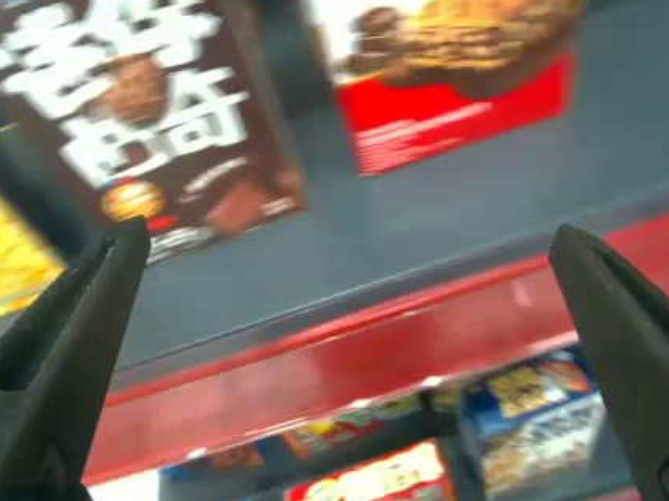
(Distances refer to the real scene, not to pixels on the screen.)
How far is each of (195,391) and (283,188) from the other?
0.309 feet

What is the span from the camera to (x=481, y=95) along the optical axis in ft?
0.746

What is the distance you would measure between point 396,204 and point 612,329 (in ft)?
0.456

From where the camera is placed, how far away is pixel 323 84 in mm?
310

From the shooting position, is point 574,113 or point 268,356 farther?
point 574,113

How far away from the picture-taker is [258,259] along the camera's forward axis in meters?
0.231

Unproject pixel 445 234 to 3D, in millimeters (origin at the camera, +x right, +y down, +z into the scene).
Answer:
(45, -6, 215)

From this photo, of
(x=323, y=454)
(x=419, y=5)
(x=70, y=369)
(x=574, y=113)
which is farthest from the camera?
(x=323, y=454)

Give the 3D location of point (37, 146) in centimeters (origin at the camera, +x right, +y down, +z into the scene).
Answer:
(-11.2, -3.9, 19.1)

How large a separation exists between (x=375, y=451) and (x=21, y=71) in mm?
511

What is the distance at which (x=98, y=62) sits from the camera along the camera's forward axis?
17.3 centimetres

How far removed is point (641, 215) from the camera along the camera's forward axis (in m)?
0.201

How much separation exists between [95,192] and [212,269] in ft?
0.194

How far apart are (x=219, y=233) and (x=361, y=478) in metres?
0.337

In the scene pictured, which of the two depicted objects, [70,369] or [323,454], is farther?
[323,454]

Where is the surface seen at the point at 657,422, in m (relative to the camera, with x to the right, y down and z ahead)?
(0.053, 0.029, 0.087)

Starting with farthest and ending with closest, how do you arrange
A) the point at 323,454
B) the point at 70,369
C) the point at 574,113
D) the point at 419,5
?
the point at 323,454 → the point at 574,113 → the point at 419,5 → the point at 70,369

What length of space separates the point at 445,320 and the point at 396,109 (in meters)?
0.091

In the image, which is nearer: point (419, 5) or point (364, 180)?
point (419, 5)

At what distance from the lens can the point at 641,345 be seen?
3.62 inches

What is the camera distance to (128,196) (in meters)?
0.214

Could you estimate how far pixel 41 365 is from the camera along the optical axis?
7.9 centimetres

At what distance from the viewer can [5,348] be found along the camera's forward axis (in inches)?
3.13
